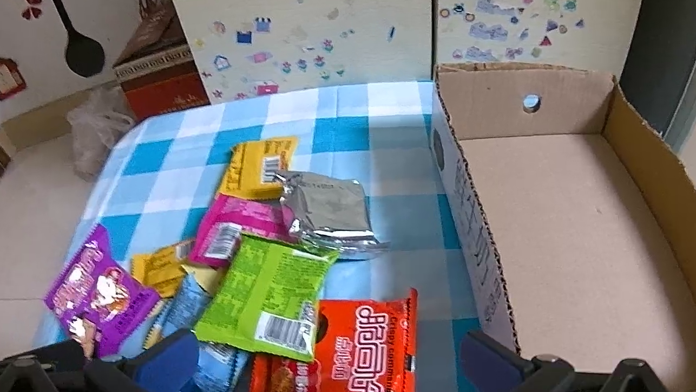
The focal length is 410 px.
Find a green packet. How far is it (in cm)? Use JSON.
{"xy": [263, 307], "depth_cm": 23.1}
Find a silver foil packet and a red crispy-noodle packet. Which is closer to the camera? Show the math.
Silver foil packet: at (323, 209), depth: about 27.8 cm
Red crispy-noodle packet: at (360, 380), depth: about 20.9 cm
Depths: 20.9 < 27.8
Answer: red crispy-noodle packet
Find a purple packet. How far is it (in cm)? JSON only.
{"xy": [95, 297], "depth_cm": 26.9}
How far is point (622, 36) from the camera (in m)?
0.34
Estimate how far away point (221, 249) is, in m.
0.27
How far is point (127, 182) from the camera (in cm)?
39.4
